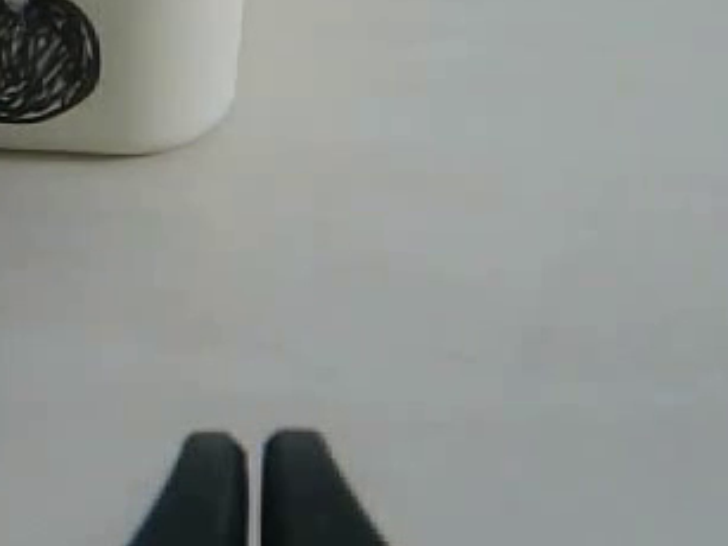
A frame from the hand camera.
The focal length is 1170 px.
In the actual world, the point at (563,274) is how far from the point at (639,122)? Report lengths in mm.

121

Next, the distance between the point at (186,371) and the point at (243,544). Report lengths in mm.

283

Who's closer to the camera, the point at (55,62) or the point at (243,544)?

point at (243,544)

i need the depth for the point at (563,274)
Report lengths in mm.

433

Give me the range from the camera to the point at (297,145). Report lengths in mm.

485

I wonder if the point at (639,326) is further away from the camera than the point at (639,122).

Nope.

